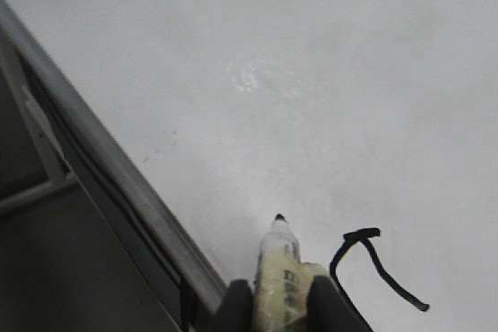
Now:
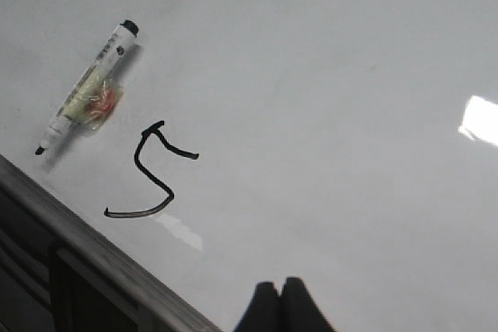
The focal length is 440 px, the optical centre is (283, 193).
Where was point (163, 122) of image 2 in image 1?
[379, 231]
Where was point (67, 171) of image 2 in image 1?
[238, 251]
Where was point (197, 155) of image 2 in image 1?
[426, 306]
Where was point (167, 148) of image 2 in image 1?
[381, 276]
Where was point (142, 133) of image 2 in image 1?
[345, 236]
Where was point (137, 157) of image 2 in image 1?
[334, 270]
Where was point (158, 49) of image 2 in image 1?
[384, 106]
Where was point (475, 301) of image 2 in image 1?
out of view
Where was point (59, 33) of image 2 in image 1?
[237, 33]
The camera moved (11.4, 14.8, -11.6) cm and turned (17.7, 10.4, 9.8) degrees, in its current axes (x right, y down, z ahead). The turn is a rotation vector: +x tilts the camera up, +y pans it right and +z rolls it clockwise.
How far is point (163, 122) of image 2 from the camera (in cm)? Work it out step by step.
Match in image 1: (379, 231)
Lens distortion: small
Without the rotation = (379, 231) rotated by (-17.7, -10.4, -9.8) degrees = (319, 362)
Parallax in y = 362 − 122 = 240 px
Pixels from centre = 362 − 193 = 169 px
Depth = (focal length × move down − pixels from centre × move ahead) ÷ parallax = (440 × 14.8 − 169 × (-11.6)) ÷ 240 = (6512 − (-1960.4)) ÷ 240 = 8472.4 ÷ 240 = 35.3 cm
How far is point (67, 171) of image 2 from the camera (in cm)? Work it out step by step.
Match in image 1: (238, 251)
Lens distortion: small
Without the rotation = (238, 251) rotated by (-17.7, -10.4, -9.8) degrees = (171, 421)
Parallax in y = 421 − 171 = 250 px
Pixels from centre = 421 − 193 = 228 px
Depth = (focal length × move down − pixels from centre × move ahead) ÷ parallax = (440 × 14.8 − 228 × (-11.6)) ÷ 250 = (6512 − (-2644.8)) ÷ 250 = 9156.8 ÷ 250 = 36.6 cm
